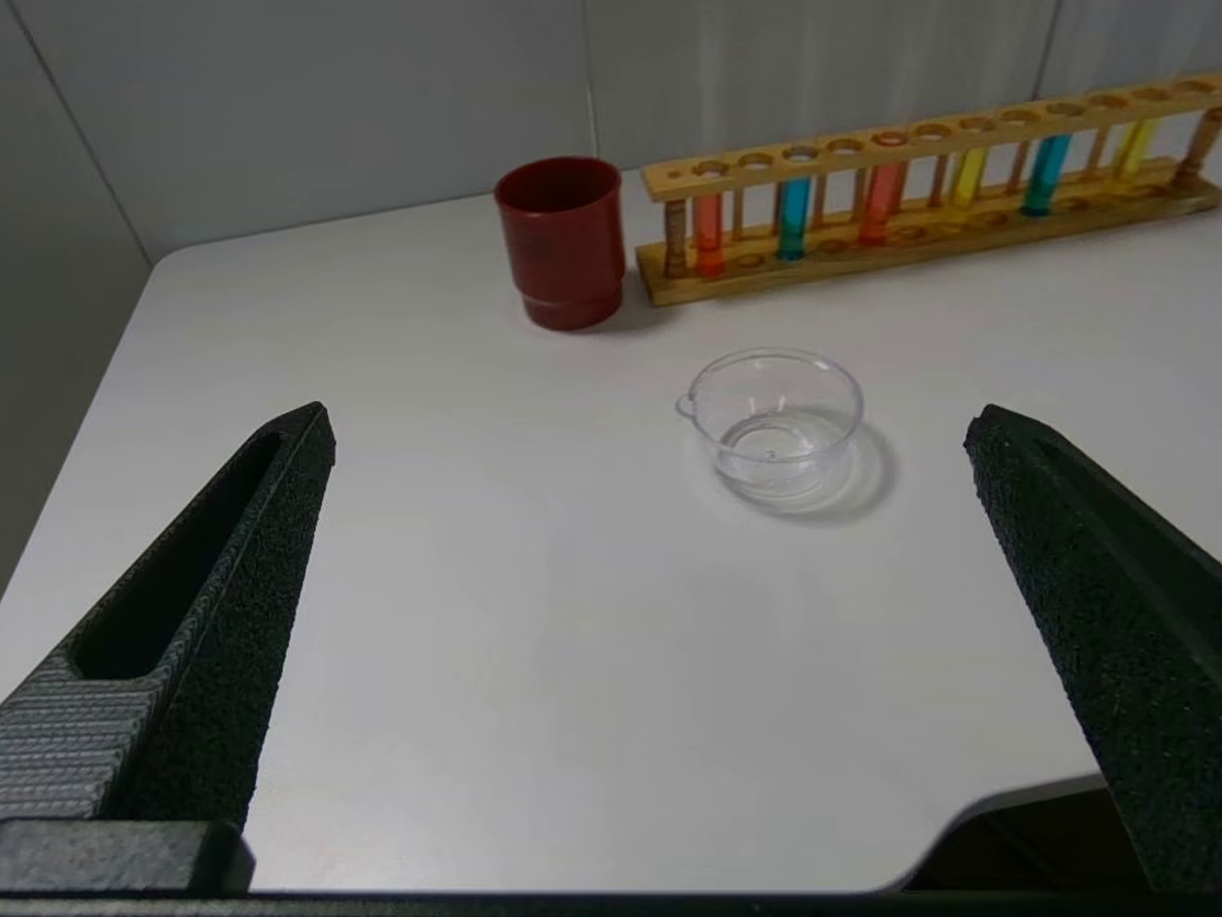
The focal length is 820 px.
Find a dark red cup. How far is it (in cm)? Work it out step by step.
Position in the image: (561, 240)
Endpoints: (556, 157), (565, 331)
Apparent span = √((565 − 556)² + (331 − 157)²) = 174 px
Physical span ≈ 11.6 cm
Depth = focal length × physical span / apparent span = 820 × 11.6 / 174 = 54.7 cm
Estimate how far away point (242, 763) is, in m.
0.09
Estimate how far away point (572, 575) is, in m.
0.41
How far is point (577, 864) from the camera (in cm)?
30.6
